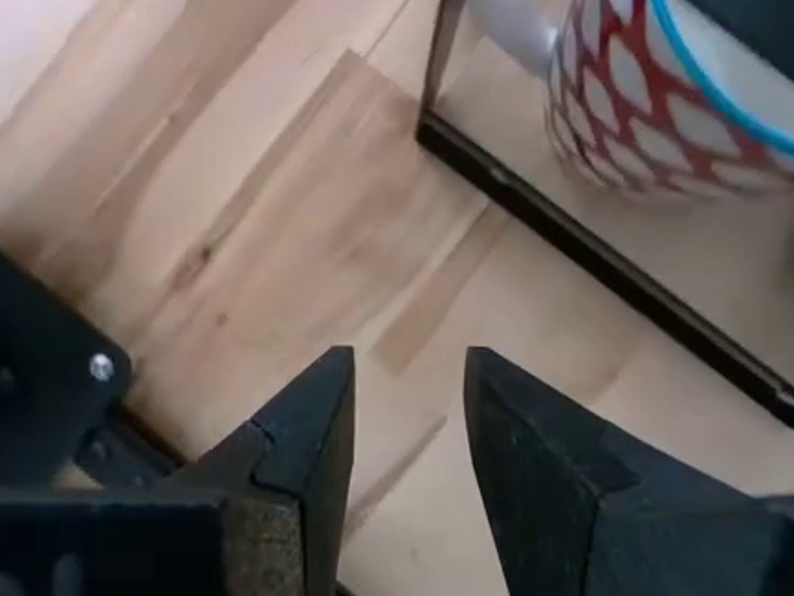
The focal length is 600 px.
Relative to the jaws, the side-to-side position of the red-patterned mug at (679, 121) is 5 centimeters right.
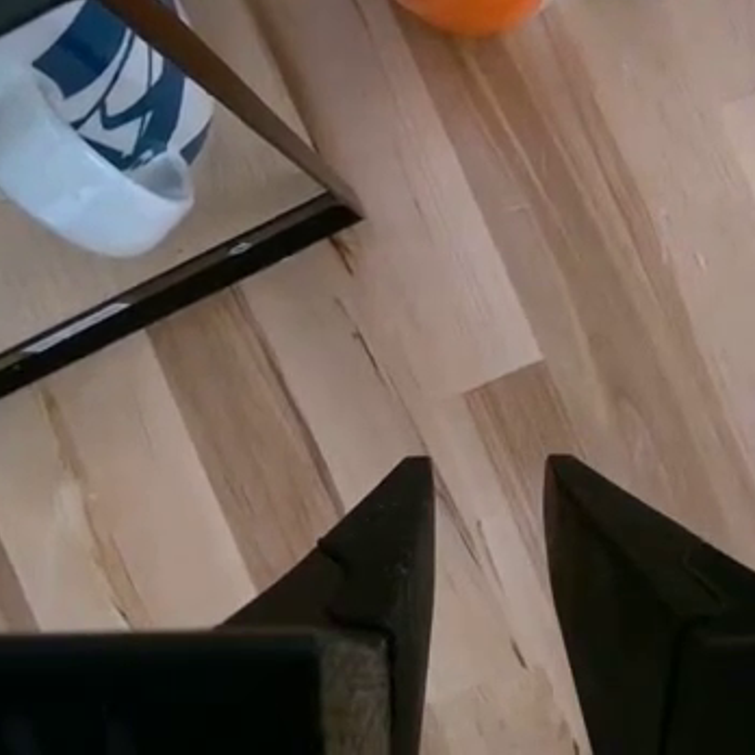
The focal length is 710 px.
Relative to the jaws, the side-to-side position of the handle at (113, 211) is 7 centimeters left.
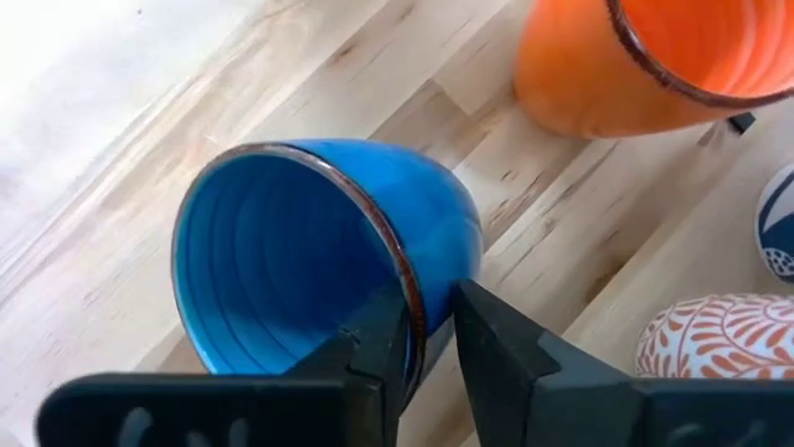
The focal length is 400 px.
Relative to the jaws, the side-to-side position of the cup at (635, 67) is 6 centimeters right.
